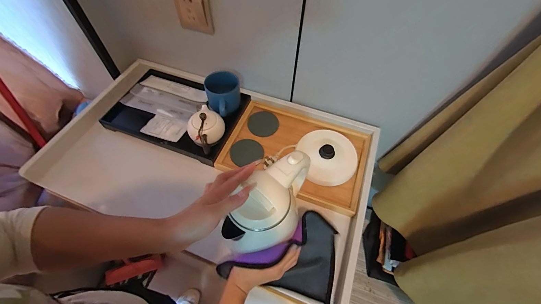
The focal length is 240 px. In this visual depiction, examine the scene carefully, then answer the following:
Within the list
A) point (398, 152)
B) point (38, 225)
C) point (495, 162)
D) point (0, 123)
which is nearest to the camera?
point (38, 225)

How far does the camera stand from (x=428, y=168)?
52.1cm

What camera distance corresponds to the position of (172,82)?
721mm

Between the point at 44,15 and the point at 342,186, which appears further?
the point at 44,15

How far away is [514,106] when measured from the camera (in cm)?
35.7

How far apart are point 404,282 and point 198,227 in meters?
0.564

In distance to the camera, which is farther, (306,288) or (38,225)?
(306,288)

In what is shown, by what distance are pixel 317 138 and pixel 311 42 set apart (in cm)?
22.3

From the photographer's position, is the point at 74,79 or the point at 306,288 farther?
the point at 74,79

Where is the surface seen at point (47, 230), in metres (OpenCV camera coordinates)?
(-0.262, 0.092, 0.287)

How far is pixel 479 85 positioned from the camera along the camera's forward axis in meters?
0.424

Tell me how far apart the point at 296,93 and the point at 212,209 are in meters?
0.436

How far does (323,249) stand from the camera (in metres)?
0.477

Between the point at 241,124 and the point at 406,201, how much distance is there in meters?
0.453

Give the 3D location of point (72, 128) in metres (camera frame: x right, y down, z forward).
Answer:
(-0.499, -0.059, 0.617)

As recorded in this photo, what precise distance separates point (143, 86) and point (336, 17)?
0.546 metres

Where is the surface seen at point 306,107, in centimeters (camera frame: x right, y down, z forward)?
(9.7, -11.9, 65.7)

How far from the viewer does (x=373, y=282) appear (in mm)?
816

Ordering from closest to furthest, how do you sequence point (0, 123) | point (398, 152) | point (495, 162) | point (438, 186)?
point (495, 162), point (438, 186), point (398, 152), point (0, 123)

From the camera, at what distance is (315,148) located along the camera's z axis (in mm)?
593

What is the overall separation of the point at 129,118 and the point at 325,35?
533 mm

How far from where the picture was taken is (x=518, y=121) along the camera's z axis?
0.375 m

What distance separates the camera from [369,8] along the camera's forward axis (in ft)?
1.609
